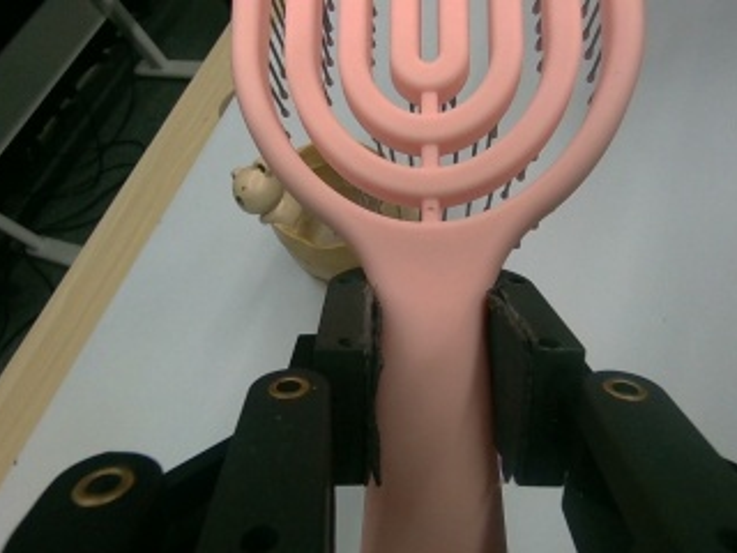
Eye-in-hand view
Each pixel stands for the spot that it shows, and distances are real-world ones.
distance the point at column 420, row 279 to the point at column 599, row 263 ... 22 centimetres
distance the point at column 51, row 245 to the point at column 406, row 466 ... 176 centimetres
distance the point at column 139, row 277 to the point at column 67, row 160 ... 169 centimetres
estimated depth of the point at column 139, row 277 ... 40 centimetres
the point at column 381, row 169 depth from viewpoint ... 9 centimetres
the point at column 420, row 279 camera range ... 9 centimetres
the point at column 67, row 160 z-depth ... 178 centimetres
